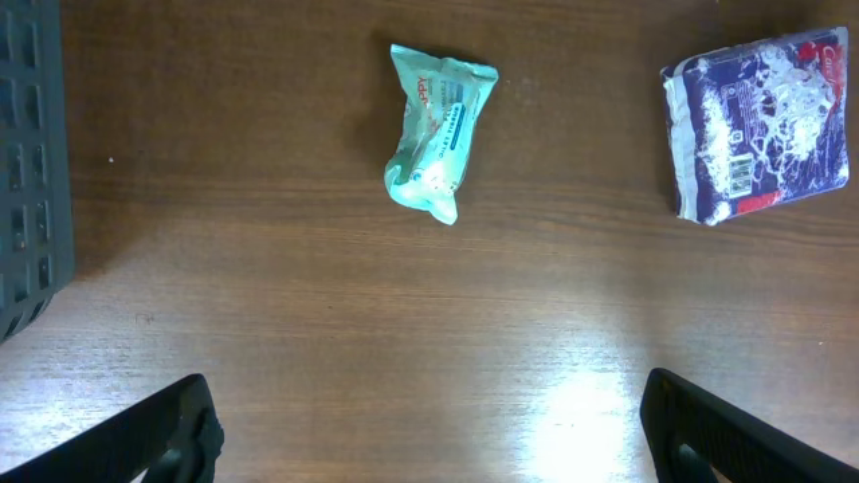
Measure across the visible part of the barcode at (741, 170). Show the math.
Actual size: about 3.0 cm
Edge pixels: (741, 157), (741, 196)
Size in pixels = 196 - 157 = 39 px
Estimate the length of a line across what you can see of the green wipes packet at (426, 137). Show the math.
Actual size: about 11.4 cm
Edge pixels: (411, 207), (445, 58)
Size in pixels = sqrt((445 - 411)^2 + (207 - 58)^2) = 153 px
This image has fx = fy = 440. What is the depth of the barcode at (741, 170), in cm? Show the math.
Depth = focal length * actual size / size in pixels = 440 * 3.0 / 39 = 33.8 cm
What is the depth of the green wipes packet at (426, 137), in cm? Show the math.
Depth = focal length * actual size / size in pixels = 440 * 11.4 / 153 = 32.8 cm
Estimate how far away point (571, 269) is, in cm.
39.3
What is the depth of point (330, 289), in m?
0.368
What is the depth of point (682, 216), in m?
0.378
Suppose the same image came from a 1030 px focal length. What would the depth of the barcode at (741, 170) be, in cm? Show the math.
Depth = focal length * actual size / size in pixels = 1030 * 3.0 / 39 = 79.2 cm
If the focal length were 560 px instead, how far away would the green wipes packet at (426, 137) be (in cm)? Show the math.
Depth = focal length * actual size / size in pixels = 560 * 11.4 / 153 = 41.7 cm
